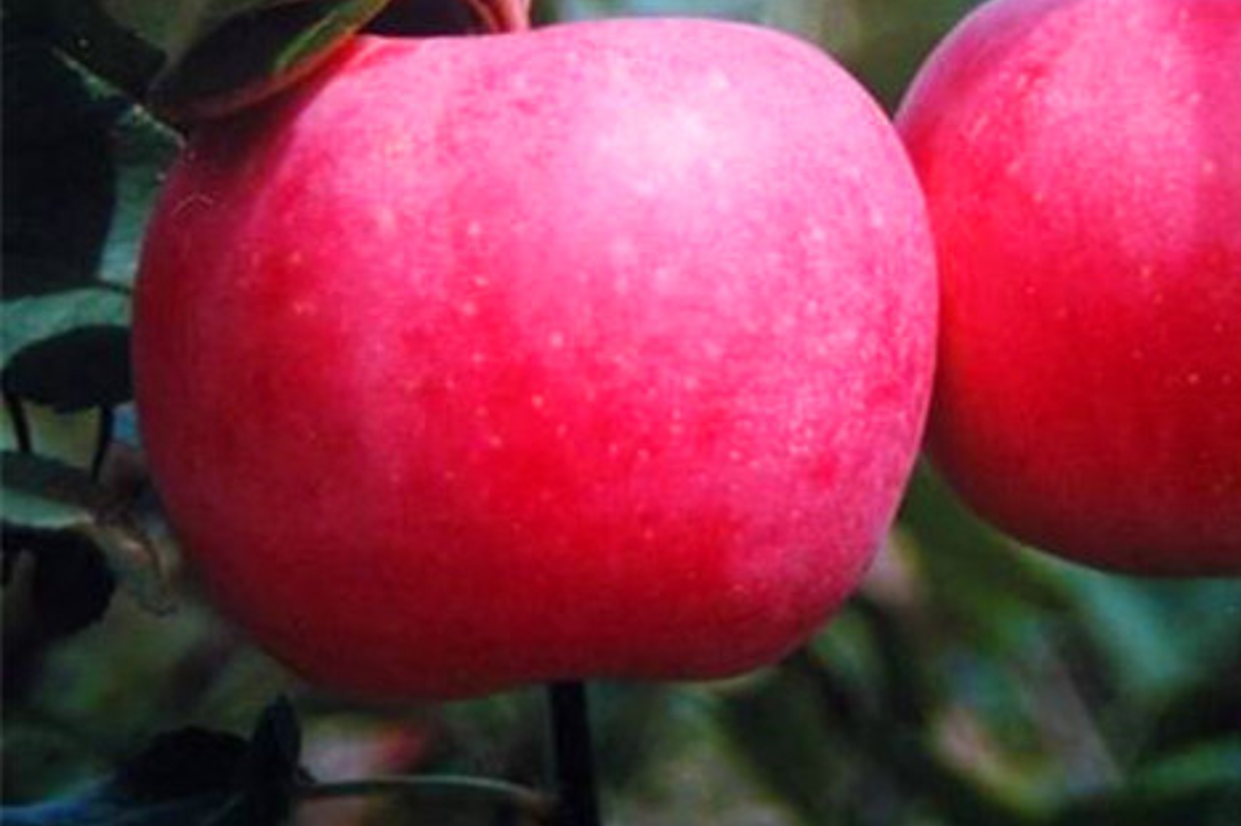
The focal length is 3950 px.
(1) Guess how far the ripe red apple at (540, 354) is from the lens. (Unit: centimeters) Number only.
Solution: 39.6
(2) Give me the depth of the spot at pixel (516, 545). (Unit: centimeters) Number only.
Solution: 40.2
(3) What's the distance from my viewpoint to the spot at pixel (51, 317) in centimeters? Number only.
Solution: 45.5
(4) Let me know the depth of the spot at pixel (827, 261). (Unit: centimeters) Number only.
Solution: 40.9
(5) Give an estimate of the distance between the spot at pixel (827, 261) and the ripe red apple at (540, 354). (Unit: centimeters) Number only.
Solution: 3.3
